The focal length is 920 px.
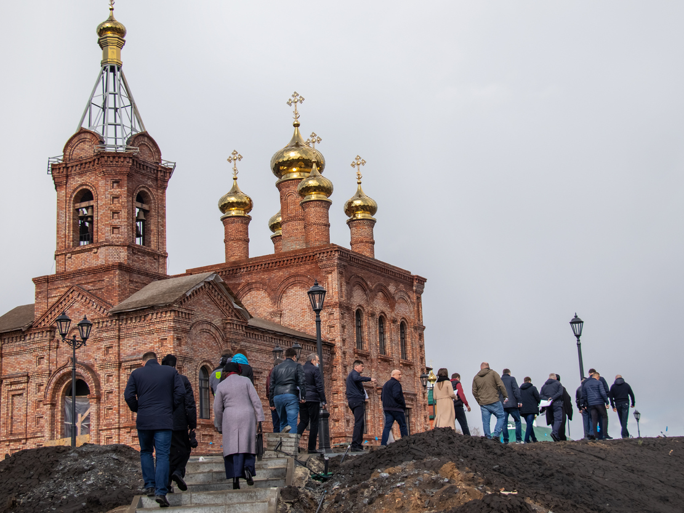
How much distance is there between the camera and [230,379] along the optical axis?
1073 cm

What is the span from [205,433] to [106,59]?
478 inches

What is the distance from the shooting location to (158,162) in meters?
27.7

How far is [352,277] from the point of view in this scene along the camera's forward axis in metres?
31.1

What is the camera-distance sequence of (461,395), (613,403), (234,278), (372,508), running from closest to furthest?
1. (372,508)
2. (461,395)
3. (613,403)
4. (234,278)

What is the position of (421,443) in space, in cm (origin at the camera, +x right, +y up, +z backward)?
(101, -237, -1162)

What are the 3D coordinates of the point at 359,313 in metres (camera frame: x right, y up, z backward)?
(0.61, -1.95, -31.49)

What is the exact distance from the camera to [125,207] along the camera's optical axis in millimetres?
26223

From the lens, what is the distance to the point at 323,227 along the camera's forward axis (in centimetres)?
3251

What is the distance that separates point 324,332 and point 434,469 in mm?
19974

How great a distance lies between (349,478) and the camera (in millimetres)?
11215

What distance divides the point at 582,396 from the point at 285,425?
23.0 ft

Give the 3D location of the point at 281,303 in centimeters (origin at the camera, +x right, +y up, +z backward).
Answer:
(-202, -159, -3081)

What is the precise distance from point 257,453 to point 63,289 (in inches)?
604

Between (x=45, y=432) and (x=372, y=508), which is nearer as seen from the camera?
(x=372, y=508)

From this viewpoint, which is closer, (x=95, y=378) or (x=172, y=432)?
(x=172, y=432)

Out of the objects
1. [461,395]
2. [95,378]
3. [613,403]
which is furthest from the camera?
[95,378]

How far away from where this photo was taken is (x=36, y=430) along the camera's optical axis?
24622mm

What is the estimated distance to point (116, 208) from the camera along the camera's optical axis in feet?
85.8

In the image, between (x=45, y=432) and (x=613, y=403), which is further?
(x=45, y=432)

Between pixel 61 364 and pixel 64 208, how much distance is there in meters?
4.84

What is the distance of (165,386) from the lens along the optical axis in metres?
10.1

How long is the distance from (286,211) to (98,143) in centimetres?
920
